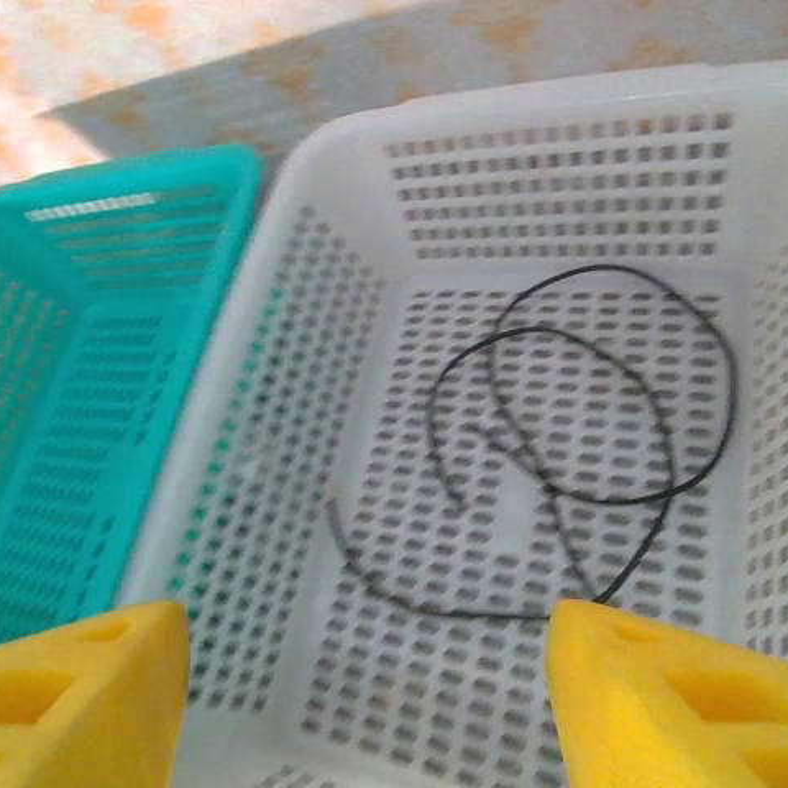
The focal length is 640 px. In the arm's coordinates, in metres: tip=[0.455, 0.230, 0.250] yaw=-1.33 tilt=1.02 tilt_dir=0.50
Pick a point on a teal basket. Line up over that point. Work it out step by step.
Teal basket: at (79, 181)
Where the gripper would land: (563, 709)
Offset right in the image: about -0.246 m
Offset up in the image: about 0.306 m
Image right, in the arm's axes = (cos(yaw), sin(yaw)) = (cos(-1.33), sin(-1.33)) = (0.238, -0.971)
Image up, in the arm's axes = (-sin(yaw), cos(yaw)) = (0.971, 0.238)
Move = offset right * image right + offset up * image up = -0.246 * (0.238, -0.971) + 0.306 * (0.971, 0.238) = (0.239, 0.312) m
New position = tip + move = (0.455, 0.230) + (0.239, 0.312) = (0.694, 0.542) m
Distance to move = sqrt(0.239^2 + 0.312^2) = 0.393 m
Lined up before the move (within 0.02 m)? 0.393 >= 0.02, so no
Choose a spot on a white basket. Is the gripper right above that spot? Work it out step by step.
White basket: at (522, 99)
Where the gripper would land: (563, 709)
Offset right in the image: about 0.031 m (measured in the arm's xy plane; from this camera angle, the point appears left of the landing spot)
Offset up in the image: about 0.253 m
Image right, in the arm's axes = (cos(yaw), sin(yaw)) = (cos(-1.33), sin(-1.33)) = (0.238, -0.971)
Image up, in the arm's axes = (-sin(yaw), cos(yaw)) = (0.971, 0.238)
Move = offset right * image right + offset up * image up = 0.031 * (0.238, -0.971) + 0.253 * (0.971, 0.238) = (0.253, 0.030) m
New position = tip + move = (0.455, 0.230) + (0.253, 0.030) = (0.708, 0.260) m
Distance to move = sqrt(0.253^2 + 0.030^2) = 0.255 m
Lined up (within 0.02 m)? 0.255 >= 0.02, so no
